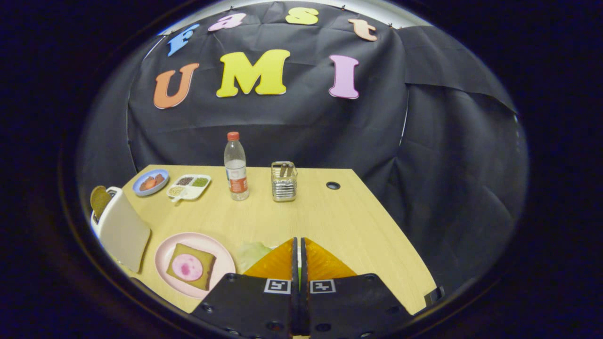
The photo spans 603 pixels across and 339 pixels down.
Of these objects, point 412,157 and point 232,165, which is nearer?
point 232,165

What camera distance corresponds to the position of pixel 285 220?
1.290 ft

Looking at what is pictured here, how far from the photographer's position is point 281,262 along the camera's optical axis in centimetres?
9.2

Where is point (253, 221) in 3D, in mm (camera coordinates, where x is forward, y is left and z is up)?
(373, 141, -149)

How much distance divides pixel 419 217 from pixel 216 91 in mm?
1310

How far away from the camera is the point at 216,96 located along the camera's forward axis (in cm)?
57.2

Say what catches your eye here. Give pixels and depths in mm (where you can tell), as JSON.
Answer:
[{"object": "bottle", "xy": [235, 169], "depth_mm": 397}, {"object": "metal holder", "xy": [284, 181], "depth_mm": 450}, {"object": "pink plate", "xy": [162, 252]}, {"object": "toaster", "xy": [121, 229]}, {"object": "slice", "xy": [100, 199]}]

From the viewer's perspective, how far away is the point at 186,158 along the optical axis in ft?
2.189

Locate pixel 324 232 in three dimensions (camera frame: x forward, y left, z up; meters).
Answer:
(0.361, -0.047, -0.176)

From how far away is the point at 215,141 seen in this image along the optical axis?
2.232 ft

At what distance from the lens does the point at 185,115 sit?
559 millimetres

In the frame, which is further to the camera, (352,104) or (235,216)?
(352,104)

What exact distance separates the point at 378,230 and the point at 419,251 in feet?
1.857

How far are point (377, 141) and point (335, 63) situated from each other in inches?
22.52

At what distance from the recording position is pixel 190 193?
40.3 cm

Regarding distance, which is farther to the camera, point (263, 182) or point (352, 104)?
point (352, 104)

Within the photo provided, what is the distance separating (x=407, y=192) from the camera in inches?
28.56

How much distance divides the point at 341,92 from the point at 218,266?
90.7cm
